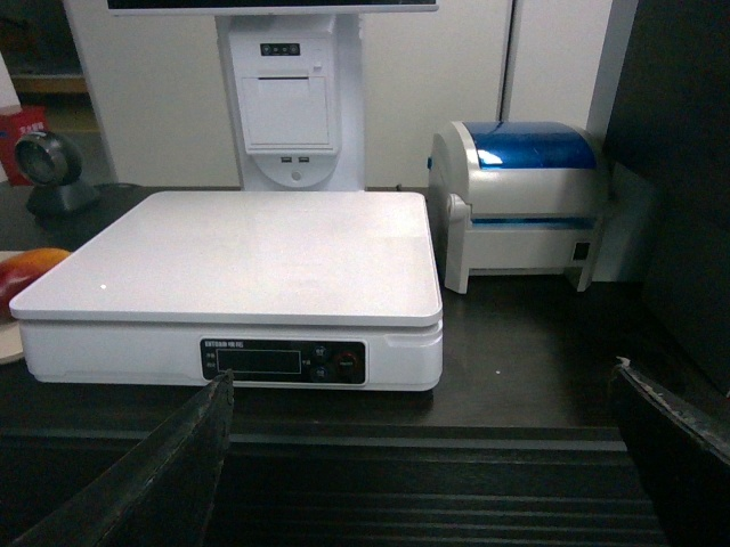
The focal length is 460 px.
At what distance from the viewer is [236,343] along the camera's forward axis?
1.177 ft

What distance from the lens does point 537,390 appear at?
0.41 m

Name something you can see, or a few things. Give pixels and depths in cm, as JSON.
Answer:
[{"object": "blue lid", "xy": [534, 146], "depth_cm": 49.1}]

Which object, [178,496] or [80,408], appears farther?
[80,408]

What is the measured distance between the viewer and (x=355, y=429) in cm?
37.2

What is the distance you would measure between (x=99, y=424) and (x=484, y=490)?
1.083 feet

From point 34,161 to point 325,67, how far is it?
52.5 cm

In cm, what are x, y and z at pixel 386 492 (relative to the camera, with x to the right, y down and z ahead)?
(1.3, 18.5, 40.6)

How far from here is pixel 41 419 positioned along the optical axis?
0.38 meters

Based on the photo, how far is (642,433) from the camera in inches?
3.34

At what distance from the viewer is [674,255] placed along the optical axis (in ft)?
1.54

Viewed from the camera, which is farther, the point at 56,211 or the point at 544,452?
the point at 56,211

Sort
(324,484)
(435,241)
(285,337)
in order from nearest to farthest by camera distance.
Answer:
(285,337) → (324,484) → (435,241)

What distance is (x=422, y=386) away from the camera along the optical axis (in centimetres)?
37.7

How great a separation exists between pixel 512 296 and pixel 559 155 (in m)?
0.16

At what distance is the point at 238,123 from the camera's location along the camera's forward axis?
24.81 inches

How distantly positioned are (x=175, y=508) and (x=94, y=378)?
1.208 feet

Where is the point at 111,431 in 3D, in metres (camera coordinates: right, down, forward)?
(-0.214, 0.122, 0.379)
